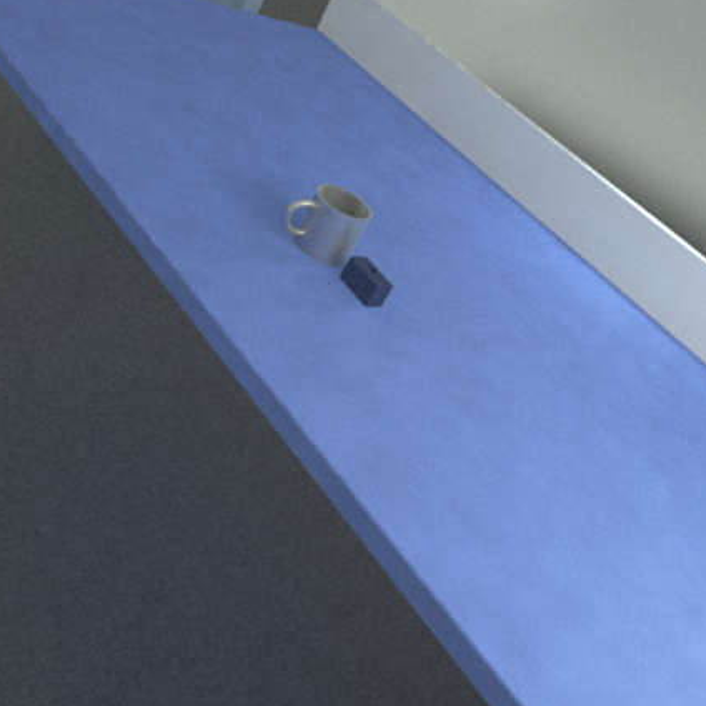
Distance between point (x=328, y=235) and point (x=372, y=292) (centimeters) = 10
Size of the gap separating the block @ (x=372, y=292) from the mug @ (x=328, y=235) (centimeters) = 2
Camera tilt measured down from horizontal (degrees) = 31
